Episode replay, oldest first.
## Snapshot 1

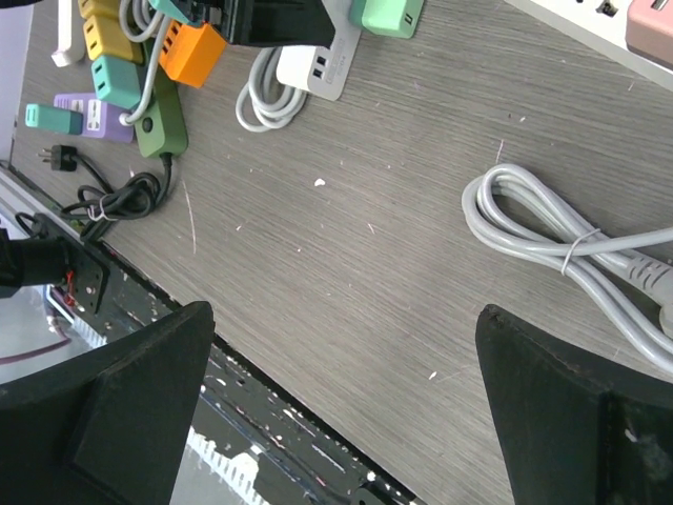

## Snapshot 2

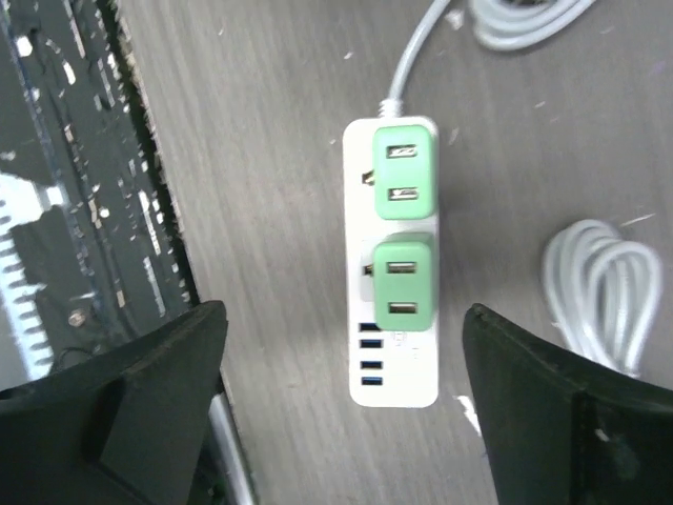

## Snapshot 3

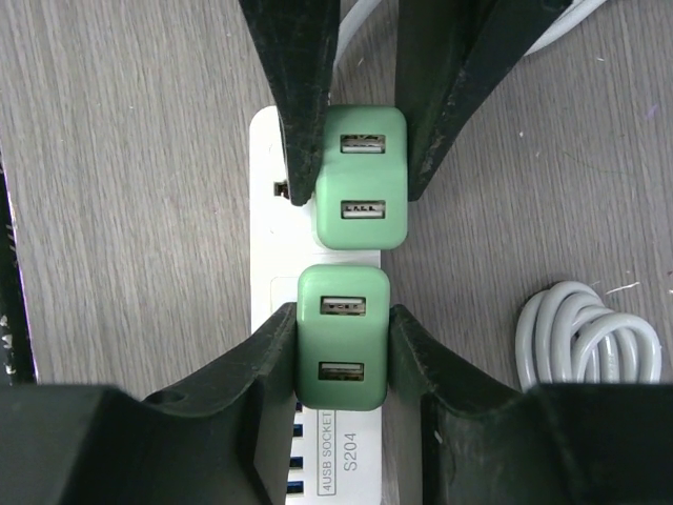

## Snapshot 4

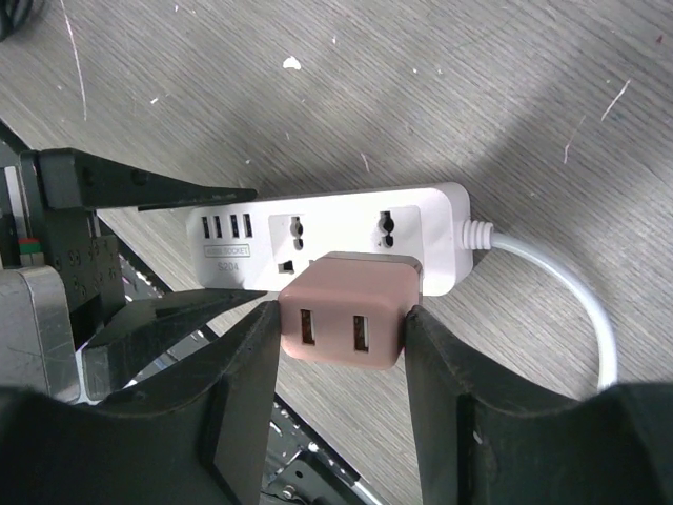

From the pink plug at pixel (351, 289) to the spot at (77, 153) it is 11 cm.
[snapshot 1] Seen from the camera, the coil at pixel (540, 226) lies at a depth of 29 cm.
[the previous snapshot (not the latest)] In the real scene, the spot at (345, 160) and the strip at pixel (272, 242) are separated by 5 cm, point to point.
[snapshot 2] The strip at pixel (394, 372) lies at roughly 25 cm from the camera.
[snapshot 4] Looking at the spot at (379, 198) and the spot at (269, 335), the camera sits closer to the spot at (269, 335).
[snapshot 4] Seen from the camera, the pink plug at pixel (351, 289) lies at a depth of 14 cm.
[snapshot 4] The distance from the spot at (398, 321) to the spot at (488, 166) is 11 cm.
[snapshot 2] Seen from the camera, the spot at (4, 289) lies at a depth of 31 cm.
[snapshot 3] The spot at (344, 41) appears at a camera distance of 20 cm.
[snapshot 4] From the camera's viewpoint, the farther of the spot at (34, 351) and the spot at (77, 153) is the spot at (77, 153).
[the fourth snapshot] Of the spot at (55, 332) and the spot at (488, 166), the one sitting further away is the spot at (488, 166).
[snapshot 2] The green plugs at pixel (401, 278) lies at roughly 20 cm from the camera.
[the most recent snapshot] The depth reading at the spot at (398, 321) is 13 cm.
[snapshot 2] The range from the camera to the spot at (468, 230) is 27 cm.
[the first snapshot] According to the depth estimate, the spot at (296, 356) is 42 cm from the camera.
